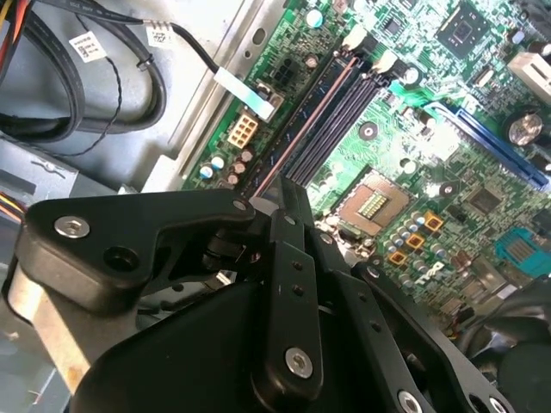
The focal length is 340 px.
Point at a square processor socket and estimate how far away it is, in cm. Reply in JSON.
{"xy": [375, 201], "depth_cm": 23.6}
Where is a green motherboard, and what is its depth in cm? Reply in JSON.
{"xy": [444, 206], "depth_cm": 24.2}
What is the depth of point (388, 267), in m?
0.267
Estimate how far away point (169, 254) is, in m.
0.093
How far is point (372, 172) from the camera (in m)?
0.223
